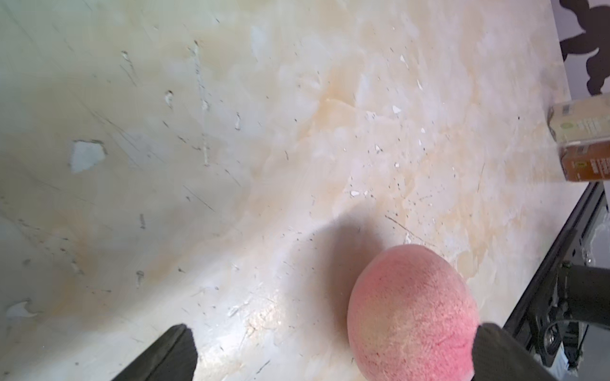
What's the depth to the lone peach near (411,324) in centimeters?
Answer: About 15 centimeters.
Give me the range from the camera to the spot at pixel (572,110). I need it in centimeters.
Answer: About 41 centimeters.
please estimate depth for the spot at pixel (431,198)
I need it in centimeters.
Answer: About 26 centimeters.
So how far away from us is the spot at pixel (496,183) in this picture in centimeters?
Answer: About 33 centimeters.
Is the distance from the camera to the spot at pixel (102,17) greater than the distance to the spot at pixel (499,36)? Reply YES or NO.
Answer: NO.
